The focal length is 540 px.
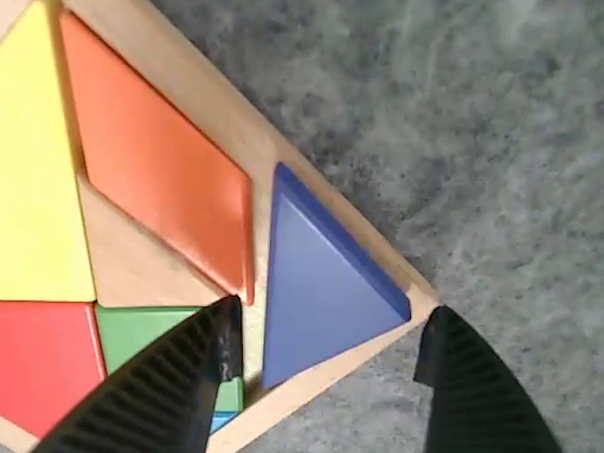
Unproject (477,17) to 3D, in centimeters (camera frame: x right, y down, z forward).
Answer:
(3.7, -4.4, 11.6)

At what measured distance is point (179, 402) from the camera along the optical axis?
0.095 meters

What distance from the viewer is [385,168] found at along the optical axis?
13.3cm

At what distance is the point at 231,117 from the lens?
0.404 feet

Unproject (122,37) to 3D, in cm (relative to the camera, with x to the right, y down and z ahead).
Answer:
(-3.9, -4.1, 11.4)

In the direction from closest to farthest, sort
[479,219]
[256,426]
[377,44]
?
1. [377,44]
2. [479,219]
3. [256,426]

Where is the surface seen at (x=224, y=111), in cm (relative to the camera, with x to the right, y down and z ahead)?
(-1.8, -2.6, 12.2)

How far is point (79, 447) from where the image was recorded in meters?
0.081

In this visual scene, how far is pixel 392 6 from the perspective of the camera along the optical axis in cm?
11.5

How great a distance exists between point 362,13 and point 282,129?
0.101 ft

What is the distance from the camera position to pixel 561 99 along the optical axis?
126 millimetres

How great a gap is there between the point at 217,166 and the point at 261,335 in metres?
0.055

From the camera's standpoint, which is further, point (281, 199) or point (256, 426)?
point (256, 426)

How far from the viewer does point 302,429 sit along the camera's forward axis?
181mm

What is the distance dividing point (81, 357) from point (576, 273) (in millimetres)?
142

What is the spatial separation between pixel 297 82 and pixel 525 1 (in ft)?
0.163

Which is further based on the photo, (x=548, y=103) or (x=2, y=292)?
(x=2, y=292)

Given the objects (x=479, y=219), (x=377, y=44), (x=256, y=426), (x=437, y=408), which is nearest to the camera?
(x=437, y=408)

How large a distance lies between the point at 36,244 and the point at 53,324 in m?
0.027

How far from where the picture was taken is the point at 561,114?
127mm

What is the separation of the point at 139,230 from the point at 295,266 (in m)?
0.041

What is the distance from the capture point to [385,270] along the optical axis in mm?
144
